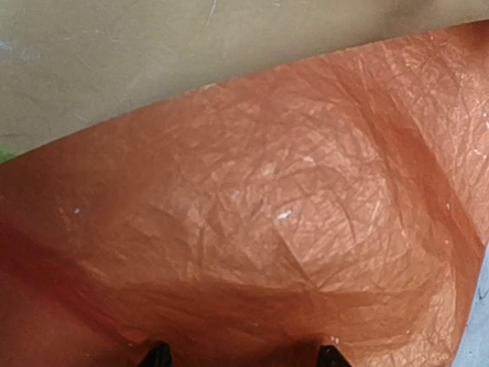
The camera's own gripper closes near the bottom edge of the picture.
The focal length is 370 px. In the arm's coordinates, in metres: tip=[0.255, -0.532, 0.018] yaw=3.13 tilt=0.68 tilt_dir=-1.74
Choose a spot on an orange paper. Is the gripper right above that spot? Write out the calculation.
Orange paper: pixel (251, 220)
Where the gripper would land: (243, 362)
Error right in the picture ≈ 0.004 m
Error up in the picture ≈ 0.040 m
Picture right, in the arm's axes = (cos(yaw), sin(yaw)) = (cos(3.13), sin(3.13)) = (-1.000, 0.012)
Picture up, in the arm's axes = (-sin(yaw), cos(yaw)) = (-0.012, -1.000)
Move = error right × picture right + error up × picture up = 0.004 × (-1.000, 0.012) + 0.040 × (-0.012, -1.000) = (-0.004, -0.040) m
New position = tip + move = (0.255, -0.532) + (-0.004, -0.040) = (0.251, -0.572) m
Length of the move = √((-0.004)² + (-0.040)²) = 0.040 m
Lined up (within 0.02 m)? 0.040 ≥ 0.02, so no
